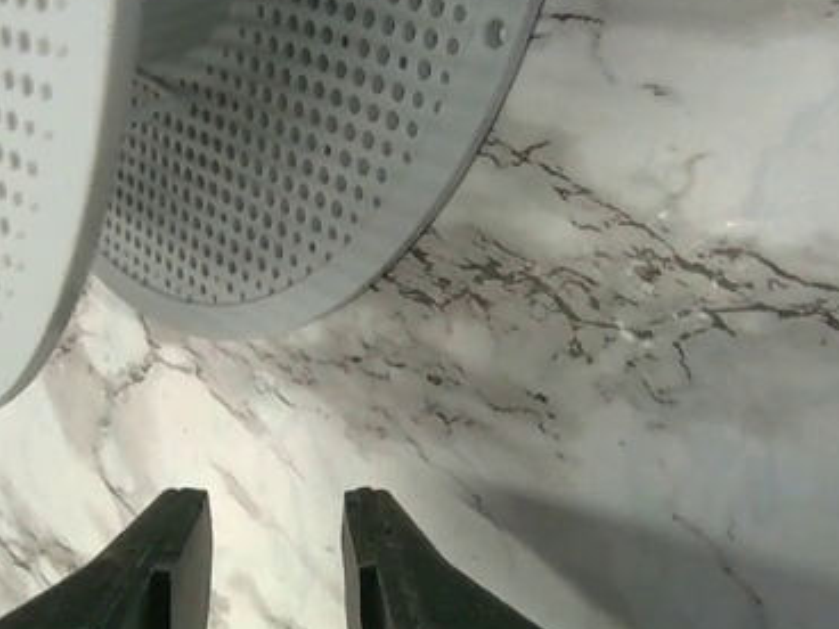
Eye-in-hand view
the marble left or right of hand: right
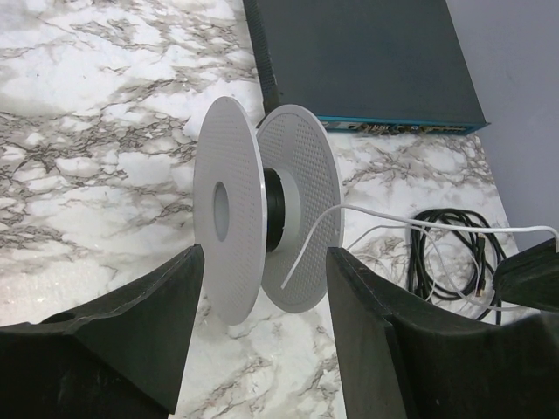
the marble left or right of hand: left
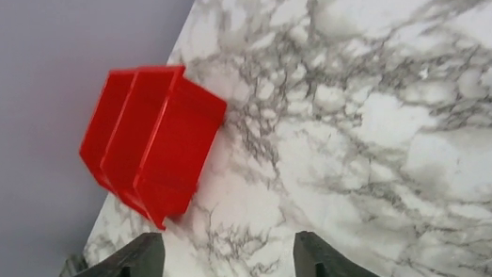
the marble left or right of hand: right
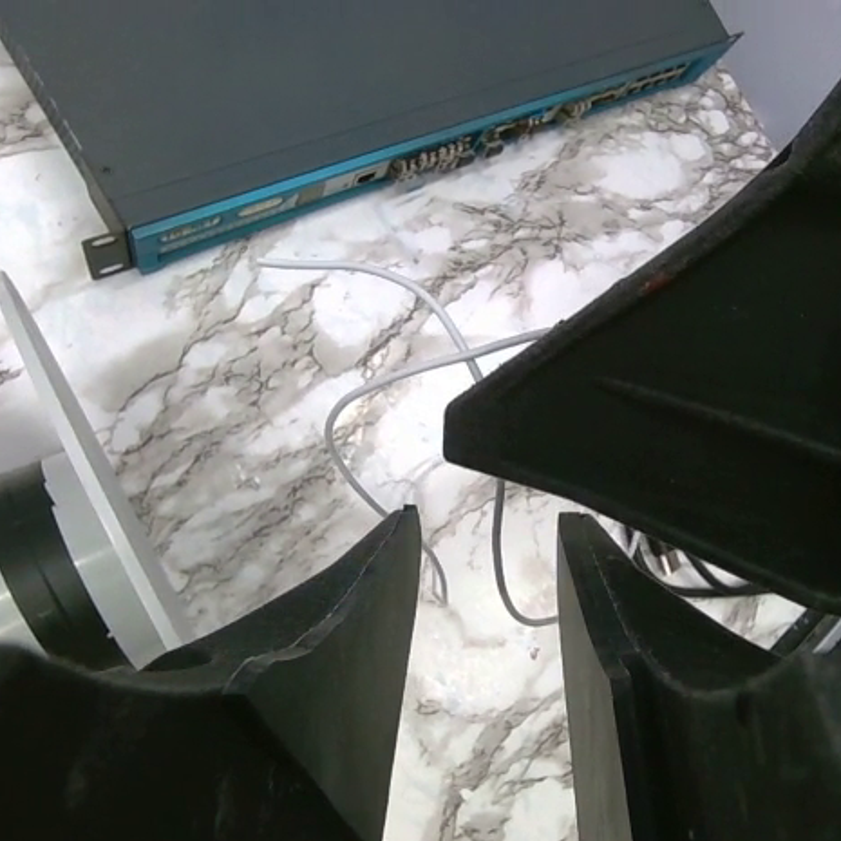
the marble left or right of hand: left
